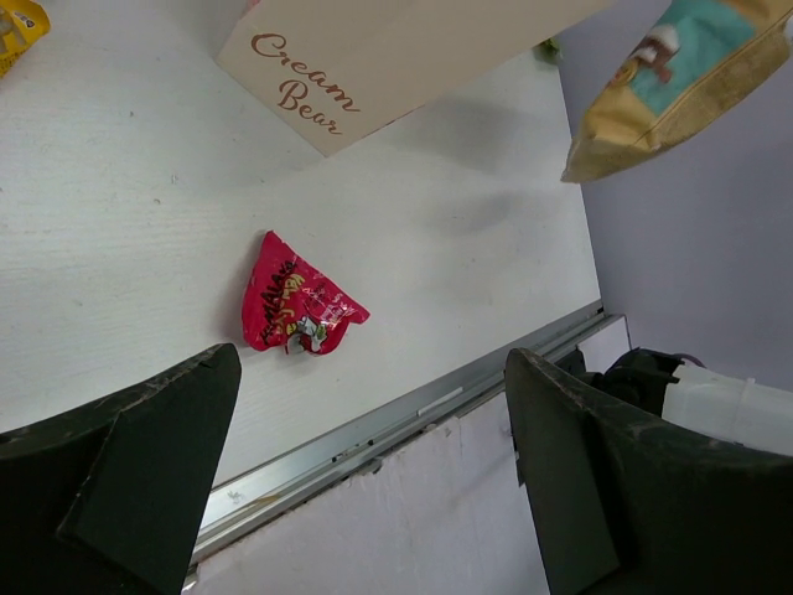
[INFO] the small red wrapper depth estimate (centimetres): 34.7
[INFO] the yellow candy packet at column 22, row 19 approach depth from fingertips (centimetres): 18.1
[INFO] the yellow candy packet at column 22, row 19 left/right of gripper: left
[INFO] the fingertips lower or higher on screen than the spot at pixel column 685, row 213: lower
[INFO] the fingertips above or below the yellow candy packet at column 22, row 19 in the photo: below
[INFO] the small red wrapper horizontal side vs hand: left
